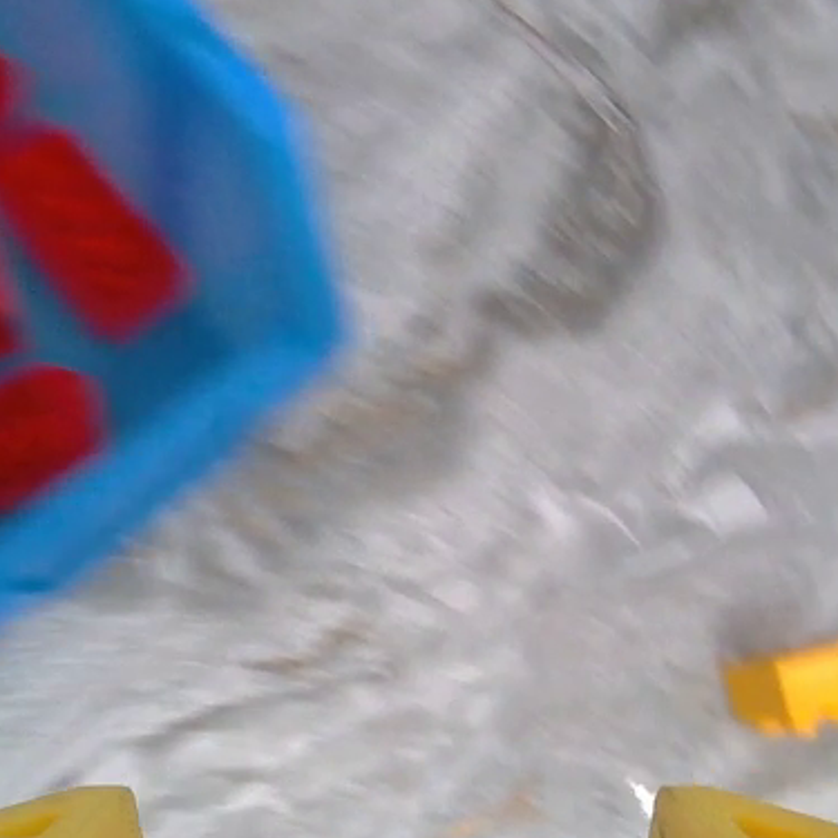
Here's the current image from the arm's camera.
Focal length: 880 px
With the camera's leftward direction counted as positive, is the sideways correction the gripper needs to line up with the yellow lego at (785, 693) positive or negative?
negative
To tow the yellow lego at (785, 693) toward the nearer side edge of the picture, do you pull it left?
no
